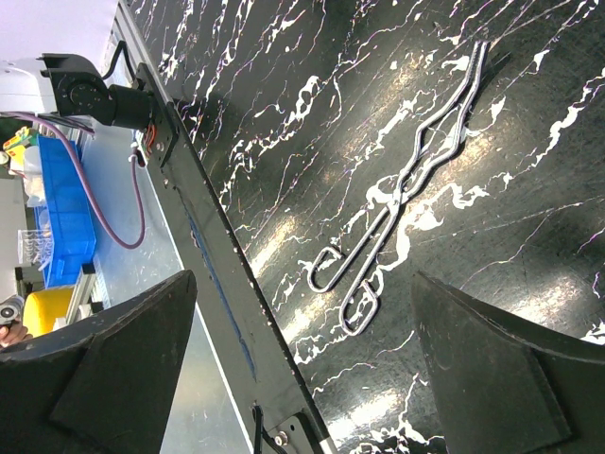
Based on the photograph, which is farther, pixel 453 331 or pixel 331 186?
pixel 331 186

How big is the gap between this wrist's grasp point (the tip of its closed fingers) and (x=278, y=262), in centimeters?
24.3

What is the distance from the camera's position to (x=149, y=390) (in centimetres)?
10.5

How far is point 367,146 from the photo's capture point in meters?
0.306

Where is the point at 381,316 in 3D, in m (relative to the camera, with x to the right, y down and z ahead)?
(0.061, 0.069, 0.299)

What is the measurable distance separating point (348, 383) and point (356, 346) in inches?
1.42

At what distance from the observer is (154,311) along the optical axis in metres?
0.108

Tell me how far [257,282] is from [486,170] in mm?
265

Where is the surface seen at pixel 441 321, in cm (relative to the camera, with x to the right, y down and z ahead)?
(4.2, 2.8, 11.4)

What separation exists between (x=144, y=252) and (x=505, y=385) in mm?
657

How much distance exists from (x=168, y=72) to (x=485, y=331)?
615 mm

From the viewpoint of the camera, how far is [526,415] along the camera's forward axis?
0.232 ft

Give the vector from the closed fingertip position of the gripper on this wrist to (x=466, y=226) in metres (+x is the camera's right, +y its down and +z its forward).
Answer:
(0.110, -0.022, 0.100)

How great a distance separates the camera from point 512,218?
8.97 inches

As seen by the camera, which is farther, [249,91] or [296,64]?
[249,91]

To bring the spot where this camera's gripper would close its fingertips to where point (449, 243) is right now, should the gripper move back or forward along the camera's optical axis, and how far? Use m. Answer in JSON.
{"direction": "forward", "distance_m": 0.108}

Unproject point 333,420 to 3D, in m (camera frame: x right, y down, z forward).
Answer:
(0.025, 0.174, 0.338)

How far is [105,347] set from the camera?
0.082m

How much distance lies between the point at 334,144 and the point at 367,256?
105 millimetres

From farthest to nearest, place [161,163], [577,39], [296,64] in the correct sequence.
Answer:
1. [161,163]
2. [296,64]
3. [577,39]

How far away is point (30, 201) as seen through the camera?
0.947 m

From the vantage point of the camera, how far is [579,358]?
0.061 metres

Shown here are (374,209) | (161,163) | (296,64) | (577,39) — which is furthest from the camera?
(161,163)

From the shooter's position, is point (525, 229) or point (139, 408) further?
point (525, 229)

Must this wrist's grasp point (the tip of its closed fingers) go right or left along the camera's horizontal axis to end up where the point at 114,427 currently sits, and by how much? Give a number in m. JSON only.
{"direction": "left", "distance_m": 0.043}

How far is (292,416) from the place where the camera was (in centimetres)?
36.0

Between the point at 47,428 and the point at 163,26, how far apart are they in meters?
0.660
